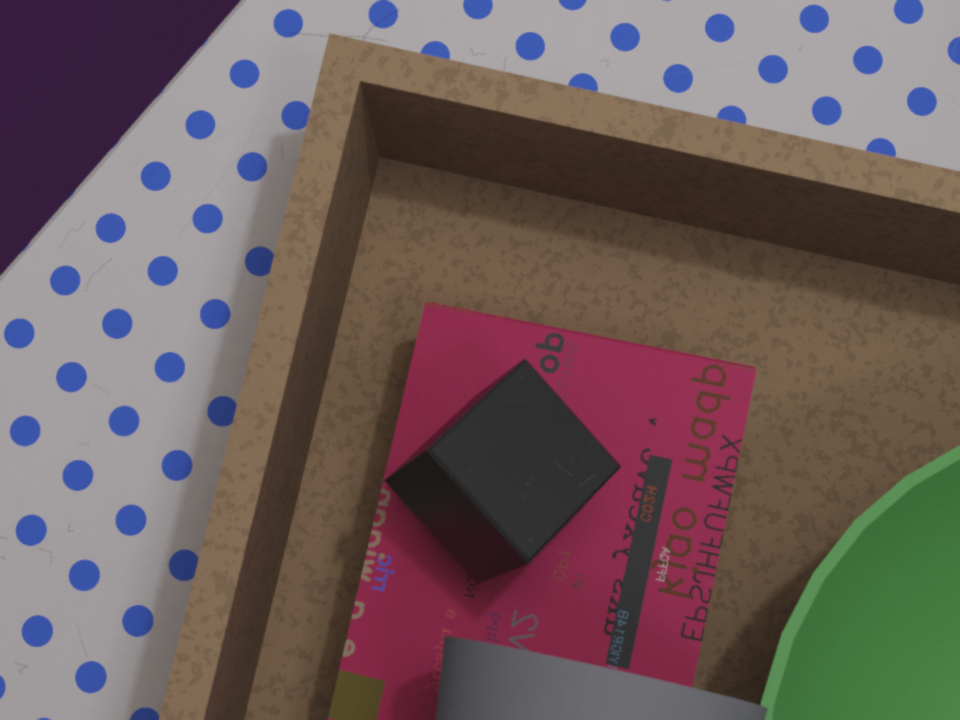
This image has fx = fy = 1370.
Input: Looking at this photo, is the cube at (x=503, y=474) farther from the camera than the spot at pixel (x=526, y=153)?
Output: Nope.
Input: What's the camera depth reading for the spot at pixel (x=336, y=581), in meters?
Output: 0.405m.
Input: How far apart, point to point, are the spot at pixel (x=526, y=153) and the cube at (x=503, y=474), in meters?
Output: 0.103m.
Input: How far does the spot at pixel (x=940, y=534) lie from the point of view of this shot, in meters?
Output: 0.362m.
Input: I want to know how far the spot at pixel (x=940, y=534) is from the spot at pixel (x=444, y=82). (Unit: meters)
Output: 0.175m.
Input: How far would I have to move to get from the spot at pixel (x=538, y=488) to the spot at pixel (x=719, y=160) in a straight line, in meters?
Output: 0.096m.
